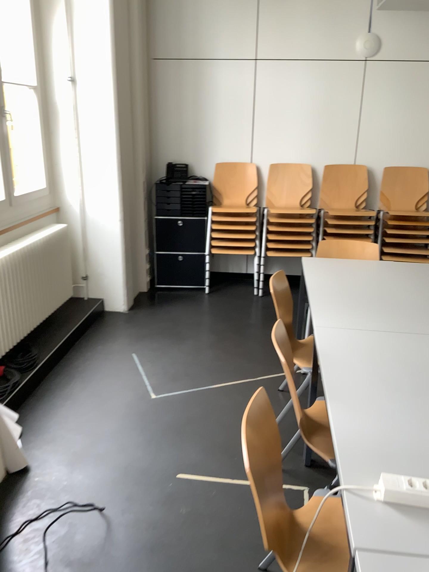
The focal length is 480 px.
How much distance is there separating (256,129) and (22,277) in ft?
8.80

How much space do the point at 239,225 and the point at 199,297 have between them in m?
0.78

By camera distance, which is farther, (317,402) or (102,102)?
(102,102)

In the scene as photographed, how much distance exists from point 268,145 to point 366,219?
3.89 ft

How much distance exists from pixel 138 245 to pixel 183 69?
1.73 meters

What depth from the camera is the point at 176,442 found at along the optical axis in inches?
97.9

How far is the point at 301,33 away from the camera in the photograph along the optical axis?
435cm

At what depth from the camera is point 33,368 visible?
296 centimetres

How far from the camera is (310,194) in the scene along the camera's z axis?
4668 mm

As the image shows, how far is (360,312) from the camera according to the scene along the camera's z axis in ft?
7.59

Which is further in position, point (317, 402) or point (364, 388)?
point (317, 402)

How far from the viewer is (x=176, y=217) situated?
15.1ft

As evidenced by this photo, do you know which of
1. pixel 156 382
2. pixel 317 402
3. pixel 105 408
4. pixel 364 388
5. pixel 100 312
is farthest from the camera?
pixel 100 312

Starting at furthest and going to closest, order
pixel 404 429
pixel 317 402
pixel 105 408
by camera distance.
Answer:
pixel 105 408, pixel 317 402, pixel 404 429

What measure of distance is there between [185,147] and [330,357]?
11.2 ft

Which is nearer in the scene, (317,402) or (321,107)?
(317,402)

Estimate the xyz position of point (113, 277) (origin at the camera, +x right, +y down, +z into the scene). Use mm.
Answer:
(-844, -22, 4051)

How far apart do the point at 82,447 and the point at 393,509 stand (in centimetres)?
172

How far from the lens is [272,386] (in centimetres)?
292

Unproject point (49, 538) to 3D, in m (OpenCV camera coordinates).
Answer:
(-0.65, 1.03, 1.90)

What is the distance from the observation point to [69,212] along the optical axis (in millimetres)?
3943

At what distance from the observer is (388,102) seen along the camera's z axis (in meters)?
4.45

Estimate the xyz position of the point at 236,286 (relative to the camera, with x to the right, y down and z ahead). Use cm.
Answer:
(24, 6, 483)
